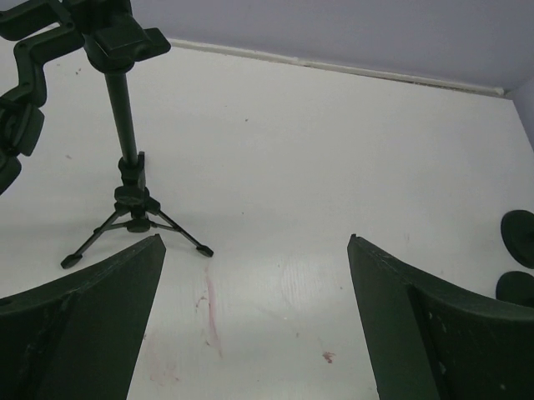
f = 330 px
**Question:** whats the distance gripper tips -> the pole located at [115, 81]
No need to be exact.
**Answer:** Around 108 mm

